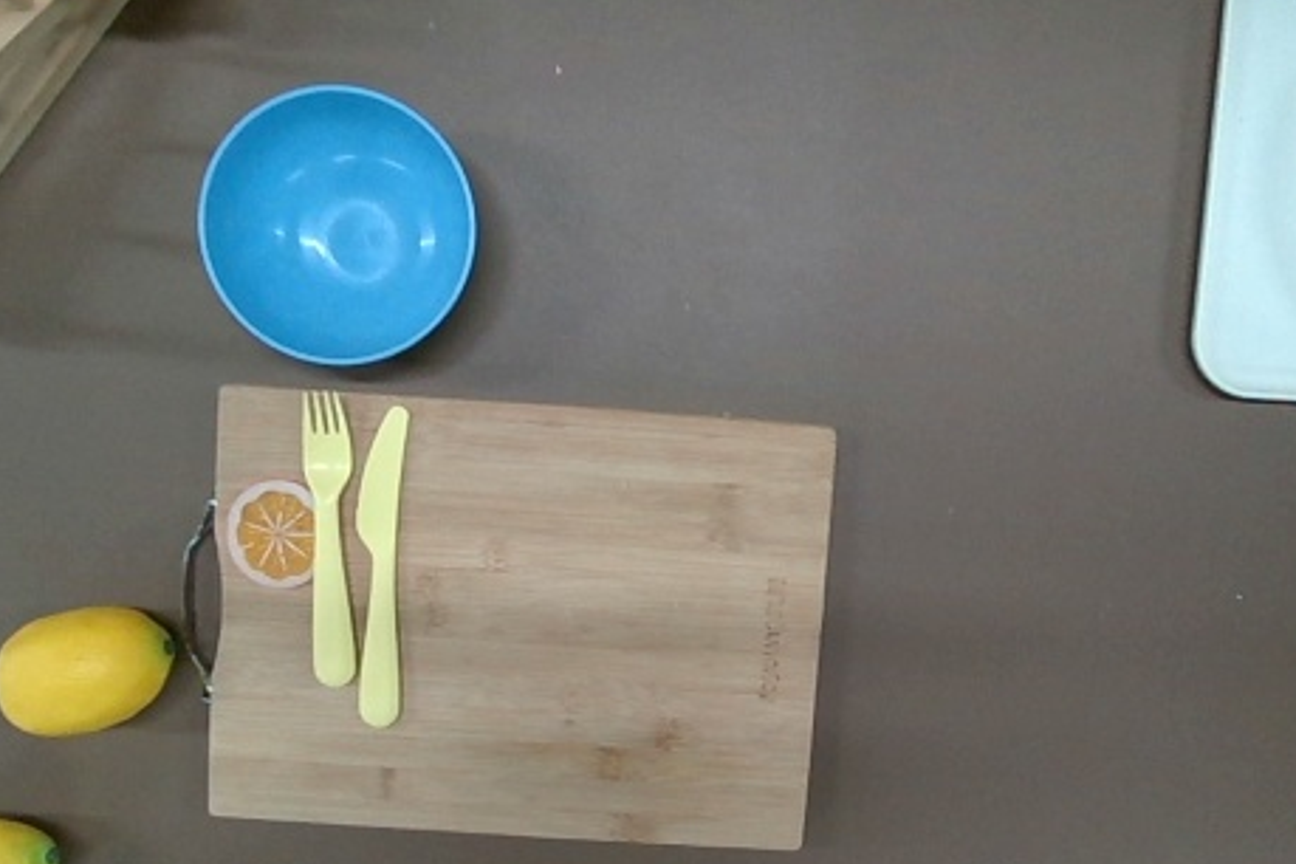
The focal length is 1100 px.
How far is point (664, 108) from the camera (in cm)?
57.9
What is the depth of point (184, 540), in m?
0.590
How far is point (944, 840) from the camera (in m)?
0.621
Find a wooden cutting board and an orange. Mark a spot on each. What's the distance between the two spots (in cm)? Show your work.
Wooden cutting board: pixel (608, 568), depth ≈ 59.0 cm
Orange: pixel (269, 529), depth ≈ 57.7 cm
Difference across the image ≈ 17.9 cm
Depth difference = 59.0 - 57.7 = 1.3 cm
Straight-line distance = sqrt(difference across the image^2 + depth difference^2) = sqrt(17.9^2 + 1.3^2) = 17.9 cm
